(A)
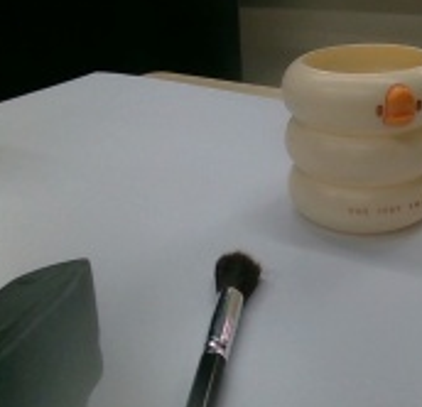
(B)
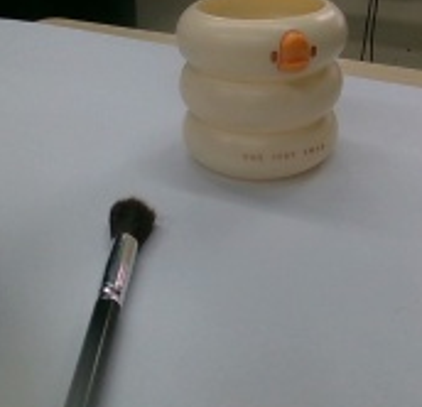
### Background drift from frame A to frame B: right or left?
left

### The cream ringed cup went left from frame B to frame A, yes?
no

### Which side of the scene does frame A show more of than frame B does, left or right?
left

